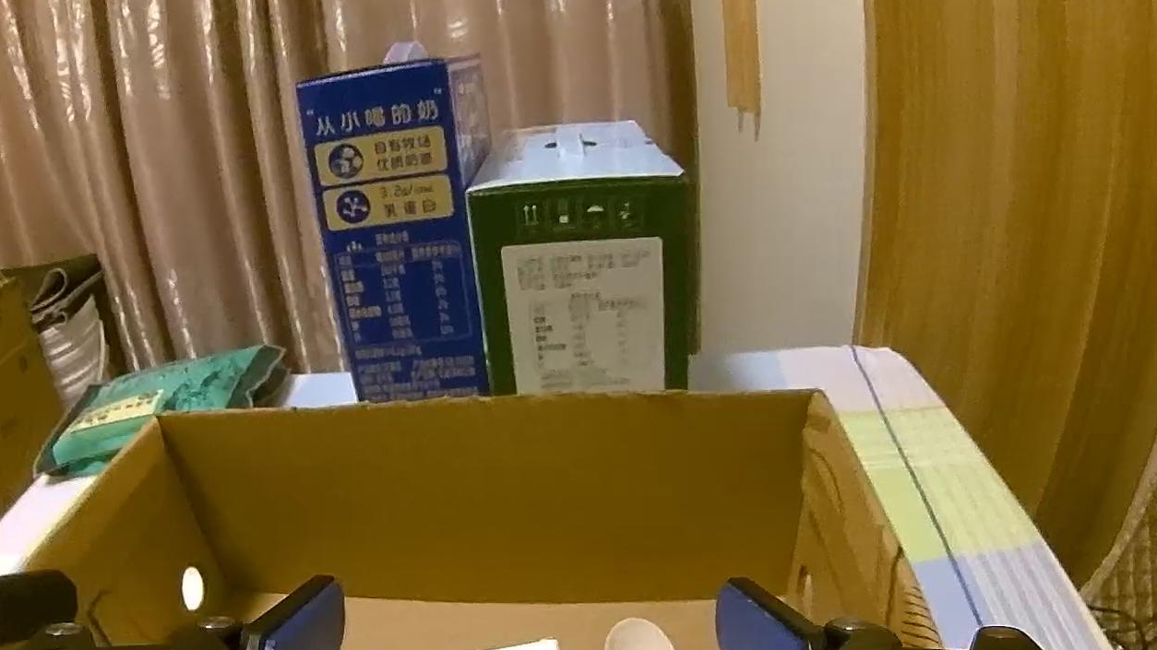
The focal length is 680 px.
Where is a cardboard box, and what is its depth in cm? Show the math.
Location: (580, 215)
Edge pixels: (476, 261), (693, 254)
Apparent size = √((693 - 476)² + (261 - 254)²) = 217 px
True size ≈ 12.4 cm
Depth = focal length × true size / apparent size = 680 × 12.4 / 217 = 38.9 cm
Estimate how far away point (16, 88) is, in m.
1.142
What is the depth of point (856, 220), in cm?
54.4
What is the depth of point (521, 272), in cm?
38.3
